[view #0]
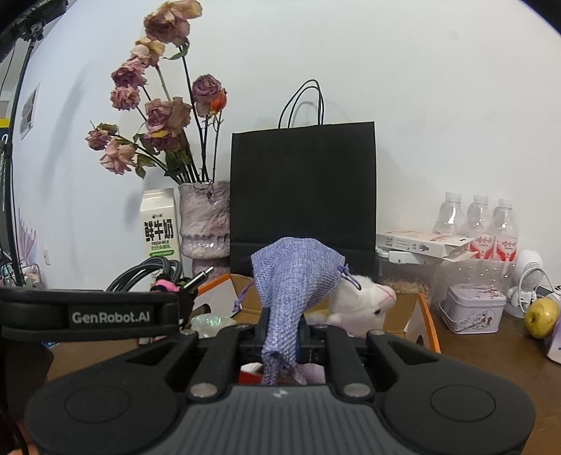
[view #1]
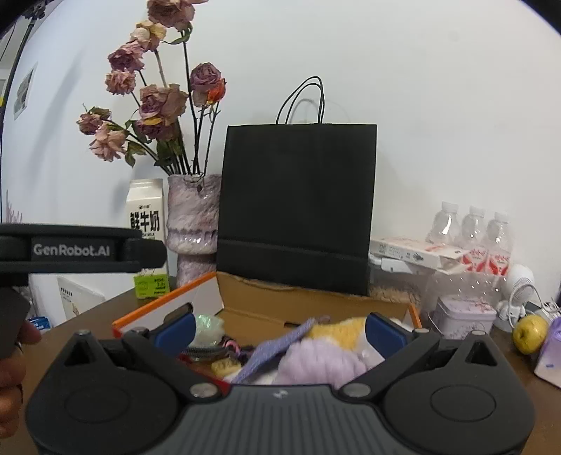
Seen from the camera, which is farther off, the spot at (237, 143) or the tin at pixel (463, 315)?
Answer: The spot at (237, 143)
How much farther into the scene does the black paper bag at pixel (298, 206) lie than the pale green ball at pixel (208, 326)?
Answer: Roughly 3.7 in
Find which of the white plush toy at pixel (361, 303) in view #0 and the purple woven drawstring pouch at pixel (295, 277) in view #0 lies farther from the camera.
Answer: The white plush toy
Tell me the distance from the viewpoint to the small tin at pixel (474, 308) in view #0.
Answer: Roughly 13.0 in
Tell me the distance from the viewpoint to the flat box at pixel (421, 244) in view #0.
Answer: Roughly 13.9 in
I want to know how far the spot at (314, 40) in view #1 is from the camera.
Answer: Roughly 16.6 in
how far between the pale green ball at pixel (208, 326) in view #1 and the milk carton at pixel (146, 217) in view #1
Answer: Roughly 10.5 in
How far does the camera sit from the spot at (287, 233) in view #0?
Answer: Roughly 17.1 in
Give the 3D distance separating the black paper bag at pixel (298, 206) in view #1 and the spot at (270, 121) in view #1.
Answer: Roughly 9.0 in
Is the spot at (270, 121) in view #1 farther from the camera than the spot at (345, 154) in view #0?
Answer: Yes
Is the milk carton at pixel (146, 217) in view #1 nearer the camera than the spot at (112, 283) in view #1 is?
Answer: Yes
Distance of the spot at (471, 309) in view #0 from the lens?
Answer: Roughly 13.0 in
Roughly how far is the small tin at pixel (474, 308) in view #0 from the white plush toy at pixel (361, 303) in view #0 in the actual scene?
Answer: Roughly 10.6 in
